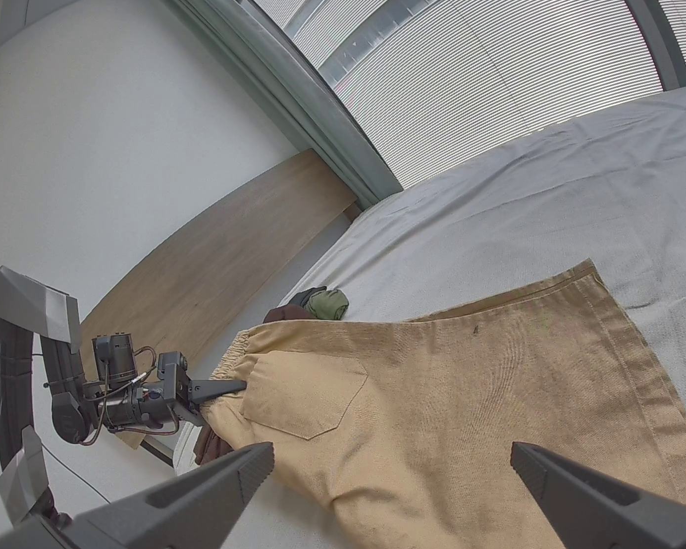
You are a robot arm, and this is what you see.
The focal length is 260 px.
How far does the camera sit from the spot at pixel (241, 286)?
990mm
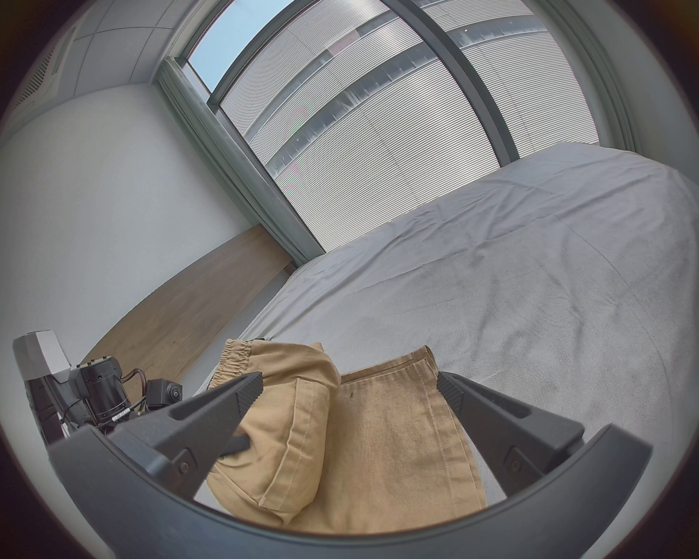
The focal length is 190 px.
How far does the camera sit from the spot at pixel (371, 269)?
629mm
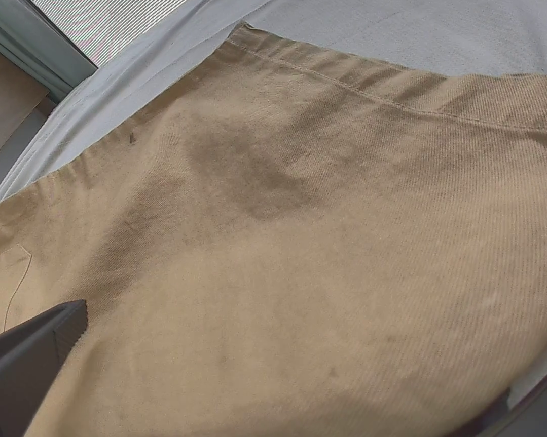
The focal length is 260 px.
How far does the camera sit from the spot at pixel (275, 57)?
154mm
